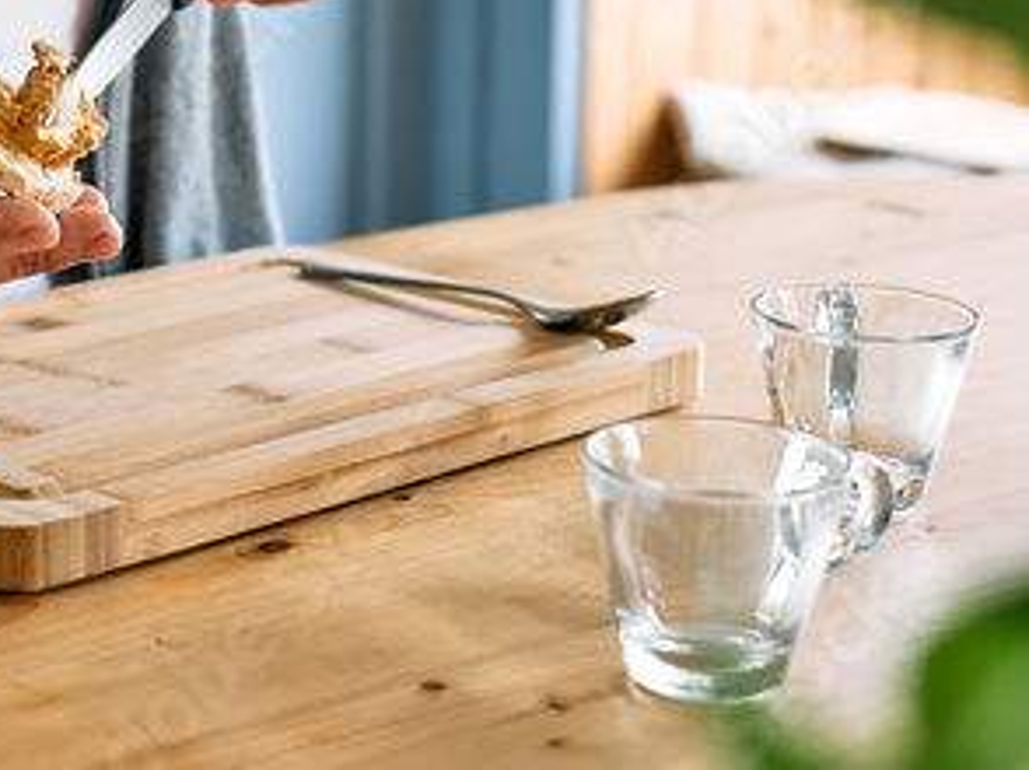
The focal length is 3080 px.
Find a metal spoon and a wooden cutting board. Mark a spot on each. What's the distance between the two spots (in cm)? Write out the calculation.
Metal spoon: at (526, 306), depth ≈ 109.2 cm
Wooden cutting board: at (138, 407), depth ≈ 100.4 cm
Offset across the image ≈ 14.0 cm
Depth offset = 109.2 - 100.4 = 8.8 cm
Total distance = sqrt(offset across the image^2 + depth offset^2) = sqrt(14.0^2 + 8.8^2) = 16.5 cm
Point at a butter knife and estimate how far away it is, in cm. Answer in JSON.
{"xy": [134, 26], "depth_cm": 109.4}
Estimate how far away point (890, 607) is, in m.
0.868
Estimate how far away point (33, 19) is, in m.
1.320
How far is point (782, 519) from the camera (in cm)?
79.6
